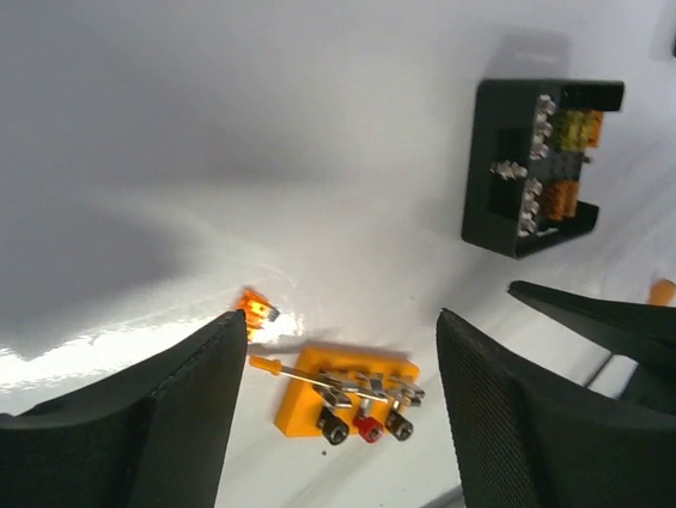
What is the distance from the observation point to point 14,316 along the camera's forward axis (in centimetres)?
13.5

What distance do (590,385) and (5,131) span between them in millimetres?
499

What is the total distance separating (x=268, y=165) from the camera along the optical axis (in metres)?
0.171

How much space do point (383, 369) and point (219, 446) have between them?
12.4 centimetres

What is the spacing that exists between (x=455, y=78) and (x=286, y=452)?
192 mm

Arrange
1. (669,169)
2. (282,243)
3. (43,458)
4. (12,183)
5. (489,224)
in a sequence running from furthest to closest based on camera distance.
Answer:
(669,169) → (489,224) → (282,243) → (12,183) → (43,458)

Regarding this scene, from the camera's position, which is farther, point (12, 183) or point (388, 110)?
point (388, 110)

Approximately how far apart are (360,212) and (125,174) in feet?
0.320

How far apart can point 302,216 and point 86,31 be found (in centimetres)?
9.2

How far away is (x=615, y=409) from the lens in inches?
2.85

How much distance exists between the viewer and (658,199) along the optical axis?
16.81 inches

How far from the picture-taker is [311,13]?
0.164m

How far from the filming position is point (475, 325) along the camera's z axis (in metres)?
0.292

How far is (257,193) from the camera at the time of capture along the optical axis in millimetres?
171

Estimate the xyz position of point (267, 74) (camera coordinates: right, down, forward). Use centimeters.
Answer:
(-2.4, -6.1, 16.0)

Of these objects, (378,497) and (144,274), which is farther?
(378,497)

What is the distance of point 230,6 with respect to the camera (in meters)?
0.146

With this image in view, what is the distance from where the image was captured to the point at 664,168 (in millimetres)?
415

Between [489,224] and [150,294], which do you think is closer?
[150,294]

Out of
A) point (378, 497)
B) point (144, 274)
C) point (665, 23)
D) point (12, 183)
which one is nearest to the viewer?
point (12, 183)

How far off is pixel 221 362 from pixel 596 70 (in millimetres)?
295

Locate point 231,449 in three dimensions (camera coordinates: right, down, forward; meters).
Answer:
(-0.046, 0.084, 0.199)

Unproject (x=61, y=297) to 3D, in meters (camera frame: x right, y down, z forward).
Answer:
(-0.083, 0.013, 0.141)
